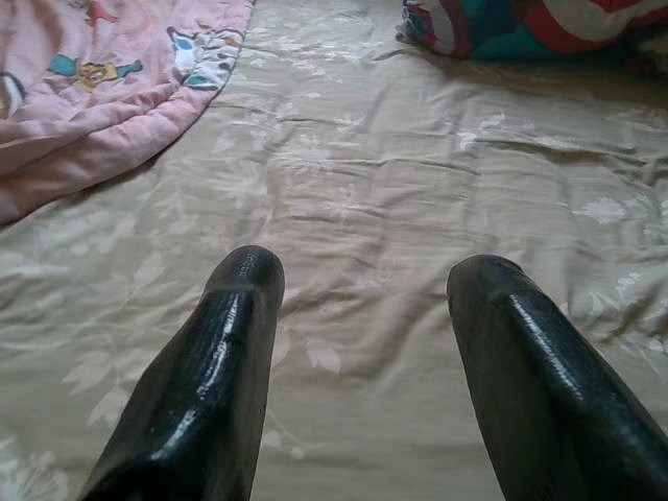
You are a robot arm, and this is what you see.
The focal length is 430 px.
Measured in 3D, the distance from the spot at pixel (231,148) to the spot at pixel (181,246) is 7.3 in.
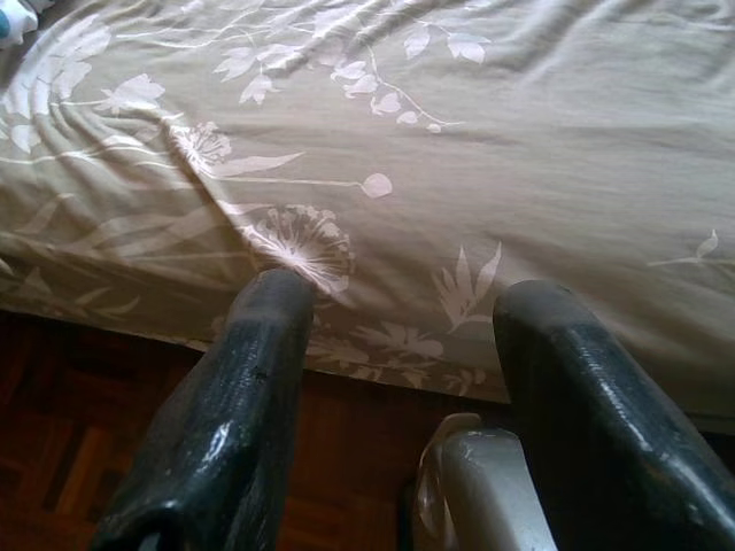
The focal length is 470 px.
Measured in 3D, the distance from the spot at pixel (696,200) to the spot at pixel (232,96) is 14.1 in.
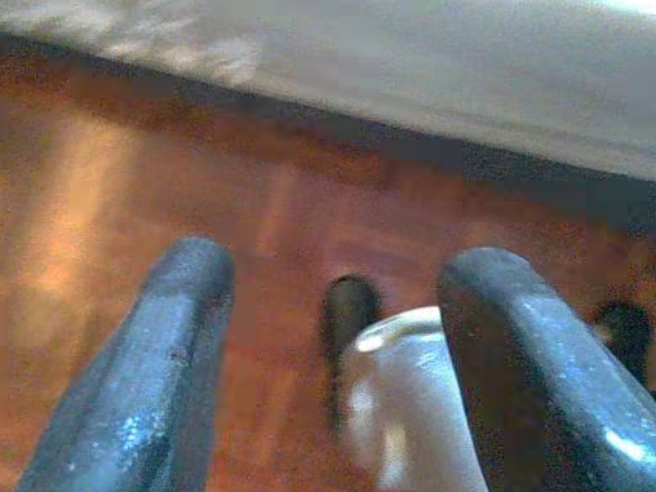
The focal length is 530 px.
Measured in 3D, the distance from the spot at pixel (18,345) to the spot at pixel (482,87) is 26.2 in.
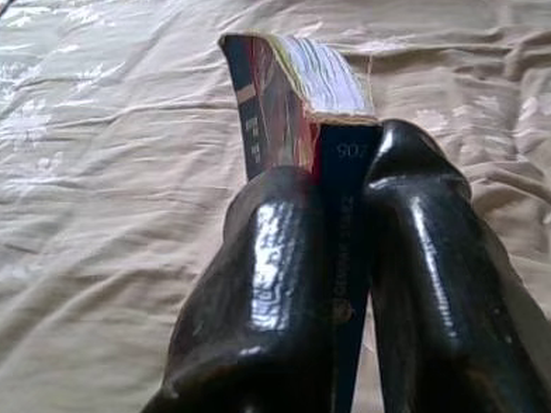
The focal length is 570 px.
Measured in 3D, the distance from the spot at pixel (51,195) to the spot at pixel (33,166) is 2.4 in.
